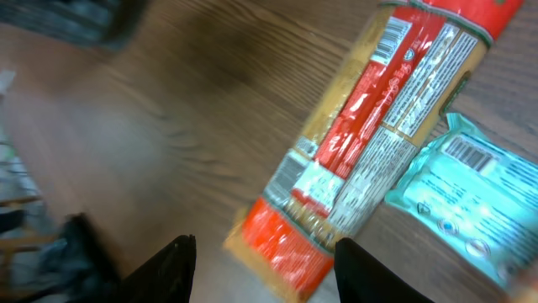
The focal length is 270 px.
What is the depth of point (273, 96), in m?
0.27
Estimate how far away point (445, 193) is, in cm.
18.2
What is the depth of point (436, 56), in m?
0.18
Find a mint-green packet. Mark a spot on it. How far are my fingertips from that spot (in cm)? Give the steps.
Where the fingertips would meet: at (266, 250), depth ≈ 9.5 cm
Mint-green packet: at (466, 189), depth ≈ 17.7 cm
Ahead = object depth - fingertip depth = 17.7 - 9.5 = 8.2 cm
Right of the fingertips ≈ 13.1 cm
Down from the fingertips ≈ -0.9 cm
Total distance = √(ahead² + right² + down²) = √(8.2² + 13.1² + (-0.9)²) = 15.5 cm
